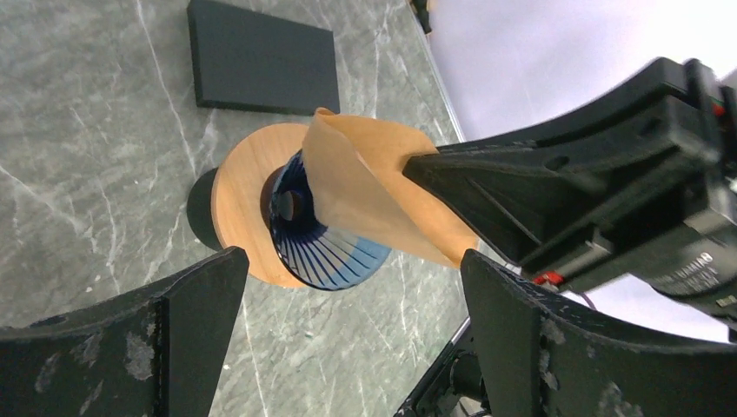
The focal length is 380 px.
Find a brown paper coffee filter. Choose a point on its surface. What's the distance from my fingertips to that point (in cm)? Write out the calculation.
Where the fingertips would meet: pixel (352, 255), depth ≈ 14.9 cm
Brown paper coffee filter: pixel (367, 136), depth ≈ 19.0 cm
Forward = object depth − fingertip depth = 19.0 − 14.9 = 4.1 cm
Right of the fingertips ≈ 0.6 cm
Down from the fingertips ≈ -5.5 cm
Total distance = √(forward² + right² + down²) = √(4.1² + 0.6² + (-5.5)²) = 6.9 cm
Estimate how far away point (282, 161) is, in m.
0.269
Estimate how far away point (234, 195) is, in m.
0.246
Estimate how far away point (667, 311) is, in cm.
63.7
